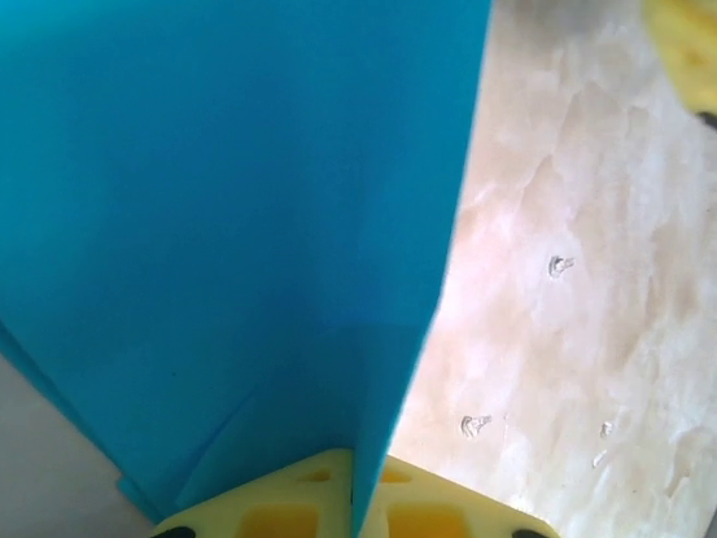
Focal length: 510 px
**Am I right that the thin turquoise-blue paper sheet at (204, 208) is closer to the camera than the spot at pixel (537, 103), or not? Yes or no?**
Yes.

**The spot at pixel (638, 292) nearer to the lens than the spot at pixel (253, 16)? Yes or no?**
No.

**Camera-to-spot at pixel (471, 537) range? Measure in millimeters.**
63 mm.

**Estimate the distance from the camera to the spot at pixel (590, 31). Measure in millimeters.**
149 mm.

**Tell me which of the spot at pixel (613, 488) and the spot at pixel (106, 53) sits nearer to the lens.**
The spot at pixel (106, 53).

**What distance is there between the thin turquoise-blue paper sheet at (204, 208) and the spot at pixel (613, 488)? Measure in millimeters.**
184 mm.

**Checking: how far is the spot at pixel (253, 16) from the spot at pixel (638, 292)? Measure in millimeters.**
168 mm.

